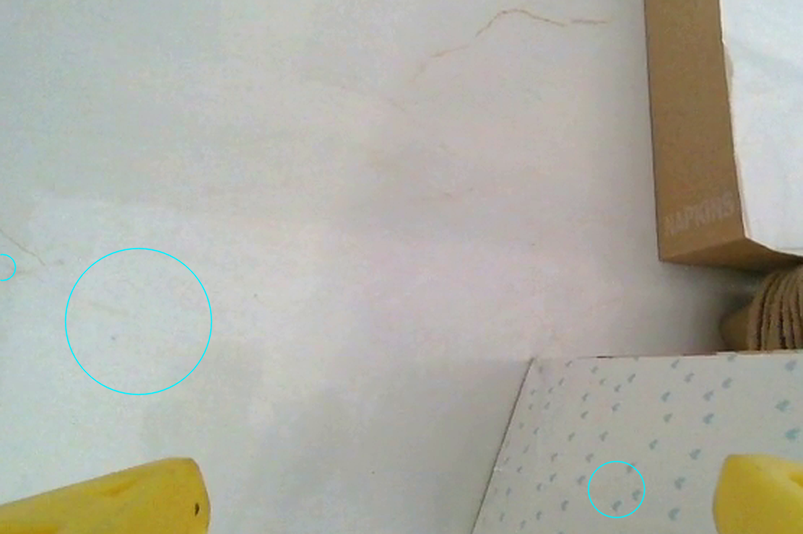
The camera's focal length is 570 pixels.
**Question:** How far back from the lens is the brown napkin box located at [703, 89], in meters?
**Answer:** The brown napkin box located at [703, 89] sits about 0.293 m away.

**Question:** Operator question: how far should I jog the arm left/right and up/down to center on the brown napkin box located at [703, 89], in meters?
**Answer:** 0.128 m right and 0.032 m up to line up with the brown napkin box located at [703, 89].

